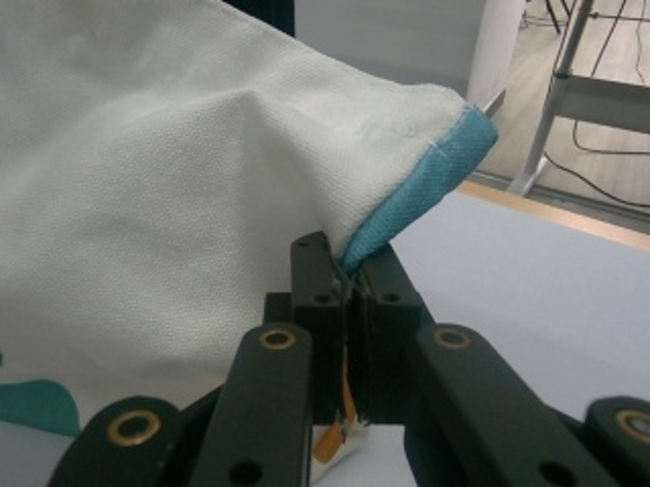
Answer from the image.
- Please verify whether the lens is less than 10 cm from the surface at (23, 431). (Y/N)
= N
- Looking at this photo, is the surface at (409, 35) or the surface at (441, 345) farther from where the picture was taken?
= surface at (409, 35)
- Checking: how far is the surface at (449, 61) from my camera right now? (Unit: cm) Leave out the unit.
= 162.0
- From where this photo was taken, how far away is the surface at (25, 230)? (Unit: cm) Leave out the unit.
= 13.9
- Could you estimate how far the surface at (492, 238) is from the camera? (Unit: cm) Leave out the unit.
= 39.2
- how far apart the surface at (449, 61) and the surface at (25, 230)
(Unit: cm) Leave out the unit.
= 170.9
